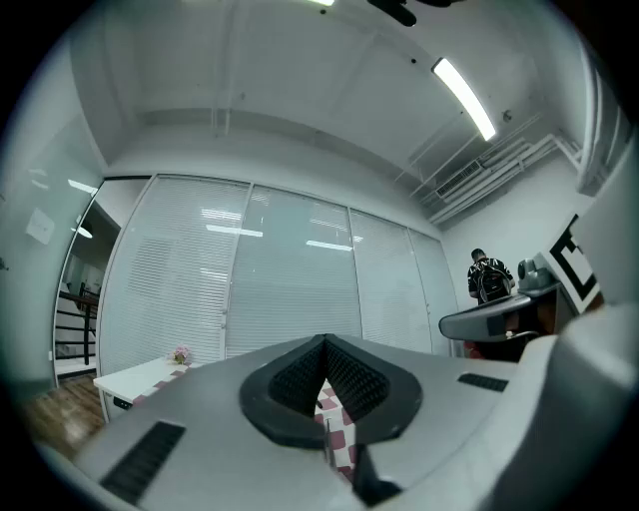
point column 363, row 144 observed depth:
1.8 metres.
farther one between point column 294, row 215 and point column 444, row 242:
Point column 444, row 242.
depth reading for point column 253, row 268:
1.1 metres.
